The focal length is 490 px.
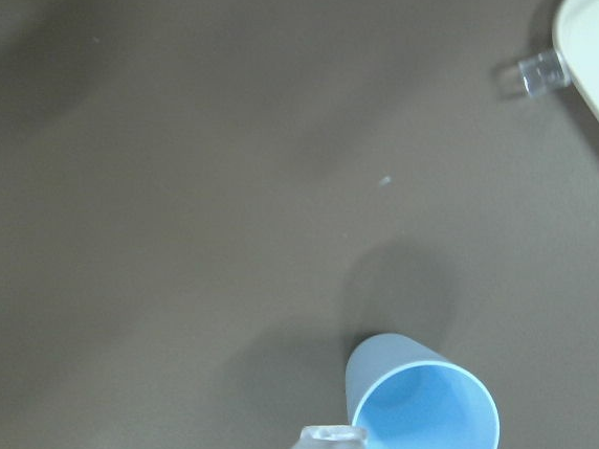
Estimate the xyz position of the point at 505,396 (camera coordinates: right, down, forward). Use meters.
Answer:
(0.140, 0.117, 0.332)

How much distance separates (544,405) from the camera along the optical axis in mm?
334

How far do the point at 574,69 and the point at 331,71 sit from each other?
0.505 ft

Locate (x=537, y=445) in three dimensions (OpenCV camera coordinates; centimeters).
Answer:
(16.5, 15.4, 33.6)

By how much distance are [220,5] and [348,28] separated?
8.0cm

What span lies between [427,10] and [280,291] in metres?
0.200

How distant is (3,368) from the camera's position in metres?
0.307

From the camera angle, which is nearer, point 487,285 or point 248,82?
point 248,82

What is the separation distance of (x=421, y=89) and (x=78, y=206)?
0.228 metres

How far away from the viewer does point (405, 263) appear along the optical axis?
0.319m

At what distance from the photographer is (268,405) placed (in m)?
0.321

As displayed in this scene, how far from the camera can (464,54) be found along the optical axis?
1.021 ft

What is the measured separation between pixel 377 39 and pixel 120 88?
0.531 ft

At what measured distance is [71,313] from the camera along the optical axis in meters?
0.308

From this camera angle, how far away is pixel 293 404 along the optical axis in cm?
32.2

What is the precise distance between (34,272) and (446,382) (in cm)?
26.7

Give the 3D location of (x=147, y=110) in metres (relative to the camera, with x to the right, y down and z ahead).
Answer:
(-0.094, -0.071, 0.301)

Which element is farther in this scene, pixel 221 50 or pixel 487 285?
pixel 487 285

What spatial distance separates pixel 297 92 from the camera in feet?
1.005

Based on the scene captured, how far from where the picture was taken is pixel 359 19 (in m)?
0.305
